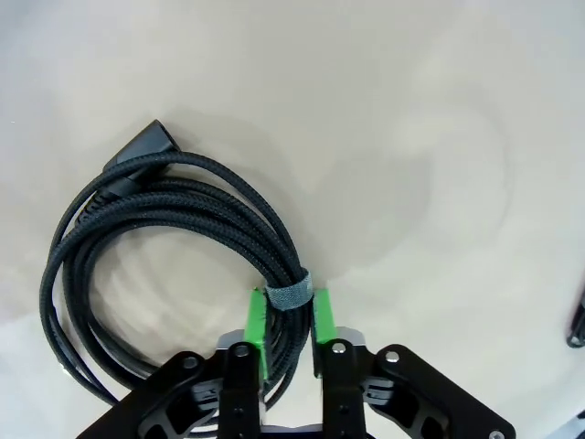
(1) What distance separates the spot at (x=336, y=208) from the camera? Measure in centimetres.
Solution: 14.3 cm
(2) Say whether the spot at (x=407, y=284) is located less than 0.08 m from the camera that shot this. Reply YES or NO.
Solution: NO
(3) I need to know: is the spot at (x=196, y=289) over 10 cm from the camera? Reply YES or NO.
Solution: YES
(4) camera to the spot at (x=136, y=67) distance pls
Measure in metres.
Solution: 0.111 m
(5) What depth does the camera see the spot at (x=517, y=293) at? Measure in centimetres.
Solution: 17.9 cm
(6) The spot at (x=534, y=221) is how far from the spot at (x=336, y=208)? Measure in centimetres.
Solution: 12.6 cm
